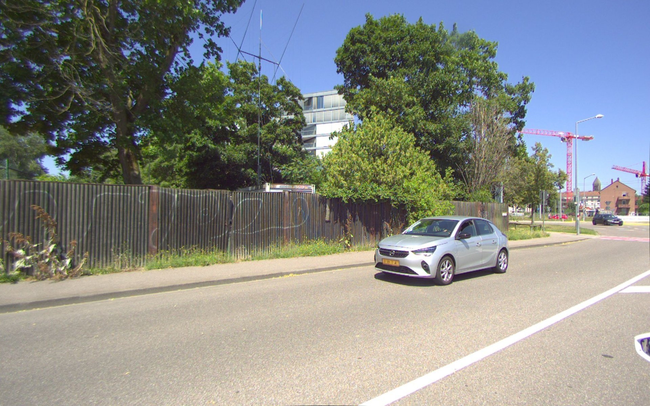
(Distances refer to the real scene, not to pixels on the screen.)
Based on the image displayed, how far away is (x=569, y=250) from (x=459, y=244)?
29.2 ft

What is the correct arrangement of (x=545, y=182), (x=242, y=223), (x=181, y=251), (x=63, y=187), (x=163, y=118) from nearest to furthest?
1. (x=63, y=187)
2. (x=181, y=251)
3. (x=242, y=223)
4. (x=163, y=118)
5. (x=545, y=182)

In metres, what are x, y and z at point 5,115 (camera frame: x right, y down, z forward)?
(-12.09, -3.24, 12.53)

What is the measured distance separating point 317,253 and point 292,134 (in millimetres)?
19114

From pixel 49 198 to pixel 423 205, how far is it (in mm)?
12582

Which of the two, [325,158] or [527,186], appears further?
[527,186]

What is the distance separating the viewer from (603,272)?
8.23m

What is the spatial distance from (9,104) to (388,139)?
57.7ft

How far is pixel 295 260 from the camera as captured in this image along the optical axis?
31.2 ft

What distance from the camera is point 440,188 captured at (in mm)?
17897

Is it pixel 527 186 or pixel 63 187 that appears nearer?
pixel 63 187

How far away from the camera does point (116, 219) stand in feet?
27.1

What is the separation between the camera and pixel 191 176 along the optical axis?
3129 centimetres

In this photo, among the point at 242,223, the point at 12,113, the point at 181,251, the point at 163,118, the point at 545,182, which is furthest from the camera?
the point at 545,182

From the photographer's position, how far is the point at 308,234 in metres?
11.6

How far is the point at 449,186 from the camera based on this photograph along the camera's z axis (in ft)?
59.1

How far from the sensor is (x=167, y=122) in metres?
14.5

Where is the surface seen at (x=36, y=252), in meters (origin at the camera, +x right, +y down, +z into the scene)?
(-6.38, 0.99, 7.32)

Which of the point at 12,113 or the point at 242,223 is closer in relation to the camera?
the point at 242,223

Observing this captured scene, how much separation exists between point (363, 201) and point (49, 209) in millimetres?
9525

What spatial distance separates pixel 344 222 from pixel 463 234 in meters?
5.34

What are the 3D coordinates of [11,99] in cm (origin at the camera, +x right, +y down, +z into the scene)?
(-1171, -375, 1233)

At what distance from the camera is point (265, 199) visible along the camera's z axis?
35.0 ft
